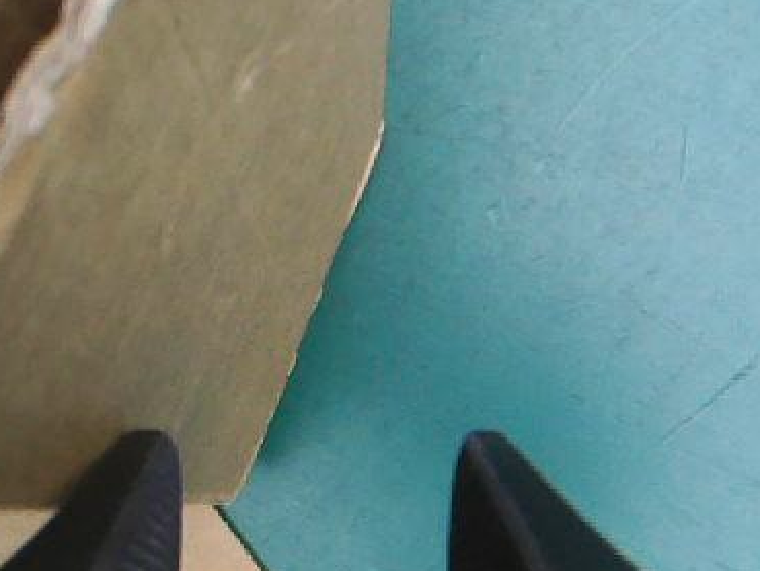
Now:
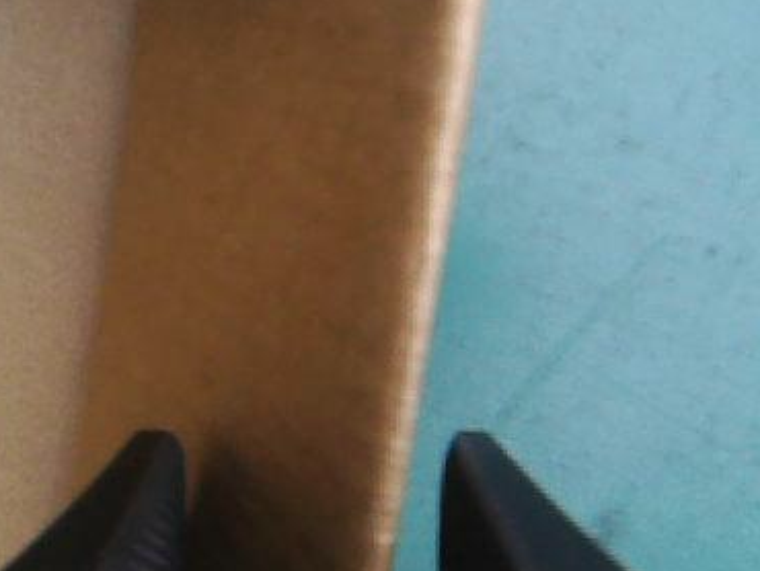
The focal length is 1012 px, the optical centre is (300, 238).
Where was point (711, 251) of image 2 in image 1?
out of view
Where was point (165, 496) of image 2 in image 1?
on the gripper
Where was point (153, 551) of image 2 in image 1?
on the gripper
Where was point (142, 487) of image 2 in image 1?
on the gripper
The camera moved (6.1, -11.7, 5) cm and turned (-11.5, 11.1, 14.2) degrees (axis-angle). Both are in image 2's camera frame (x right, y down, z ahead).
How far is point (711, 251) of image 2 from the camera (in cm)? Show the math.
In image 1: out of view, so can't triangulate
Estimated depth ≈ 19.2 cm
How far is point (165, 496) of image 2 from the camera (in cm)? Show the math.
In image 1: it moves with the camera, so can't triangulate
Estimated depth ≈ 10.6 cm
